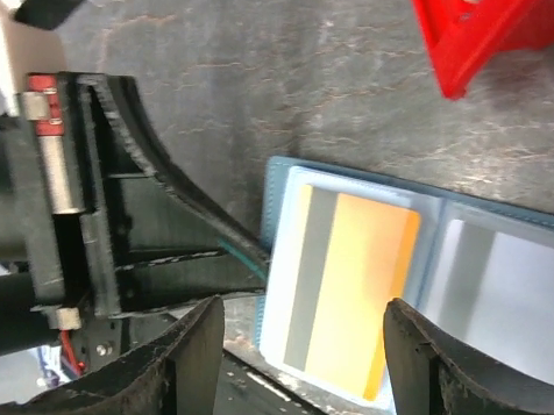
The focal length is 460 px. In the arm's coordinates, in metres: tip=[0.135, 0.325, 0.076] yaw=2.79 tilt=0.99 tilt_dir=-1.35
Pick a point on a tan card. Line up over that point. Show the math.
Tan card: at (362, 290)
Going straight down, the gripper lands at: (377, 289)
Offset right in the image ≈ -0.007 m
Offset up in the image ≈ -0.001 m
Image right, in the arm's axes = (cos(yaw), sin(yaw)) = (cos(2.79), sin(2.79)) = (-0.939, 0.344)
Image up, in the arm's axes = (-sin(yaw), cos(yaw)) = (-0.344, -0.939)
Move = offset right · image right + offset up · image up = -0.007 · (-0.939, 0.344) + (-0.001) · (-0.344, -0.939) = (0.007, -0.001) m
New position = tip + move = (0.135, 0.325) + (0.007, -0.001) = (0.142, 0.324) m
Distance to move = √(0.007² + (-0.001)²) = 0.007 m
Already lined up (within 0.02 m)? 0.007 < 0.02, so yes
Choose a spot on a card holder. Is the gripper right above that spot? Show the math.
Card holder: at (509, 284)
Going straight down, the gripper lands at: (377, 289)
Offset right in the image ≈ 0.050 m
Offset up in the image ≈ 0.007 m
Image right, in the arm's axes = (cos(yaw), sin(yaw)) = (cos(2.79), sin(2.79)) = (-0.939, 0.344)
Image up, in the arm's axes = (-sin(yaw), cos(yaw)) = (-0.344, -0.939)
Move = offset right · image right + offset up · image up = 0.050 · (-0.939, 0.344) + 0.007 · (-0.344, -0.939) = (-0.049, 0.011) m
New position = tip + move = (0.135, 0.325) + (-0.049, 0.011) = (0.086, 0.336) m
Distance to move = √((-0.049)² + 0.011²) = 0.050 m
Lined up (within 0.02 m)? 0.050 ≥ 0.02, so no
